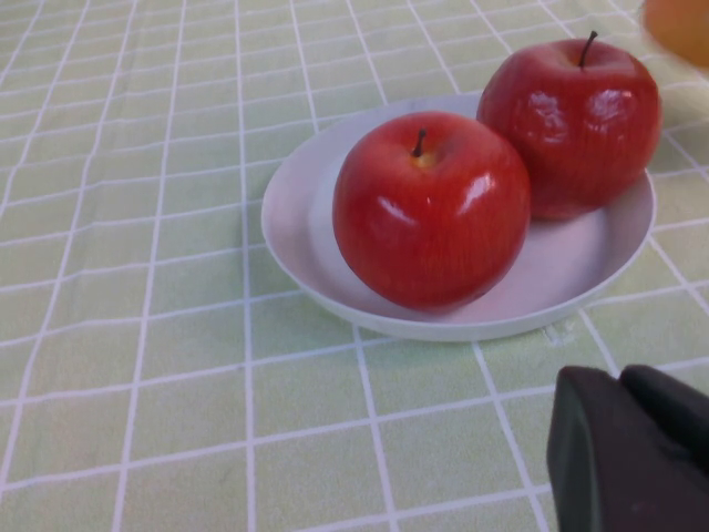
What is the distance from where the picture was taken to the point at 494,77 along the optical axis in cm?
31.4

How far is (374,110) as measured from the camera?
395 mm

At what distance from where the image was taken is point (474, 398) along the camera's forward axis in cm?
26.3

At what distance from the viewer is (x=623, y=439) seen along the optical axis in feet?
0.28

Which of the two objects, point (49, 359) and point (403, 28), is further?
point (403, 28)

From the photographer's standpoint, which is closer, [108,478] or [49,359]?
[108,478]

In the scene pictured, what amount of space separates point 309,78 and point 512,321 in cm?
28.6

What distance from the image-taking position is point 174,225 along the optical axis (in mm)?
369

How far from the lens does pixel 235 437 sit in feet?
0.86

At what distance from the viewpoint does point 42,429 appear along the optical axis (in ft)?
0.90

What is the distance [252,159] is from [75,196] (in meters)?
0.11

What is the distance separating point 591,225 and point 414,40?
0.25 m

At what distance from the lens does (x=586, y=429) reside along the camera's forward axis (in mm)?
87

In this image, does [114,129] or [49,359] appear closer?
[49,359]

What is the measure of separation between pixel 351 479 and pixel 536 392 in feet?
0.26

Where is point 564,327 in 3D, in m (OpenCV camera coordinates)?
(0.090, 0.020, 0.284)

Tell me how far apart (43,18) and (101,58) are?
0.457 feet

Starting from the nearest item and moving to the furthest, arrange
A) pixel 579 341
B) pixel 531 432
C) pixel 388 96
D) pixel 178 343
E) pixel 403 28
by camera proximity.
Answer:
pixel 531 432 < pixel 579 341 < pixel 178 343 < pixel 388 96 < pixel 403 28

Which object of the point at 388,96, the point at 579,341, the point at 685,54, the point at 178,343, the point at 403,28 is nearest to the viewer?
the point at 579,341

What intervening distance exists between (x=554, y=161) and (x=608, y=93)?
0.03 metres

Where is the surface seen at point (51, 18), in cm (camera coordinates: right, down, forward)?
(-28.0, -24.6, 63.3)

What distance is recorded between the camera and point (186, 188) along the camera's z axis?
39.4 cm

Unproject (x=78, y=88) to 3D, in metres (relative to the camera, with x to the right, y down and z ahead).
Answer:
(-0.206, -0.146, 0.512)
